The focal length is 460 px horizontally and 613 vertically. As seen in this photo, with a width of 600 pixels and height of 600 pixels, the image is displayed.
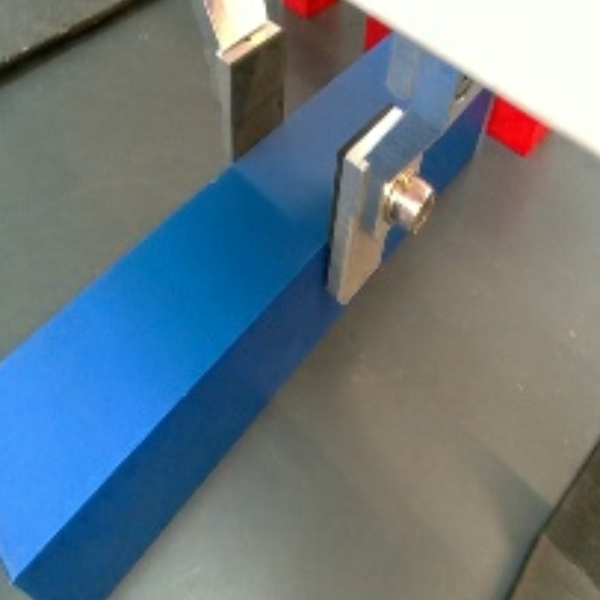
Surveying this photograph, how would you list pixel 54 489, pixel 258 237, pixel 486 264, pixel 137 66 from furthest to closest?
pixel 137 66
pixel 486 264
pixel 258 237
pixel 54 489

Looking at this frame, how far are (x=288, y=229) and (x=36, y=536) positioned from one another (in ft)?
0.304

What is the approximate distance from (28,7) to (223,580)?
237mm

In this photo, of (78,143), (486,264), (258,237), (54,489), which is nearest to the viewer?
(54,489)

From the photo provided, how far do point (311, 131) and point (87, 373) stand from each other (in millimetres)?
101

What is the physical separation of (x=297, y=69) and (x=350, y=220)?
13.3 centimetres

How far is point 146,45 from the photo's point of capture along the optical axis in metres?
0.251

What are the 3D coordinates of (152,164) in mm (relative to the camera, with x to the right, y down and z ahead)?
(-65, -45, 201)

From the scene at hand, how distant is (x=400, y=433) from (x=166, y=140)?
5.59 inches

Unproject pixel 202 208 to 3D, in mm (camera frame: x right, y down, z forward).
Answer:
(-32, -23, 151)

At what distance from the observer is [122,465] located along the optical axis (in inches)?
4.24

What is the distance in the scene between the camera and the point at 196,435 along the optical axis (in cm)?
13.2

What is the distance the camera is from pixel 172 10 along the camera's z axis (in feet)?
0.891

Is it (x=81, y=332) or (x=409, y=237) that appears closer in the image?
(x=81, y=332)

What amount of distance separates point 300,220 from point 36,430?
0.287ft

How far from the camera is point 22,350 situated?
0.388 feet

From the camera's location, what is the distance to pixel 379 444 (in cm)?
13.9

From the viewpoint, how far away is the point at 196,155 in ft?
0.671

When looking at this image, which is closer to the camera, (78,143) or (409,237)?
(409,237)

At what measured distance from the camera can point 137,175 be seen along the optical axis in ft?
0.645

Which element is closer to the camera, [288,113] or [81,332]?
[81,332]

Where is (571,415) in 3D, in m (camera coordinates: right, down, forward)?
(0.083, 0.027, 0.146)

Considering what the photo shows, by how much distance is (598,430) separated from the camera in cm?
14.4
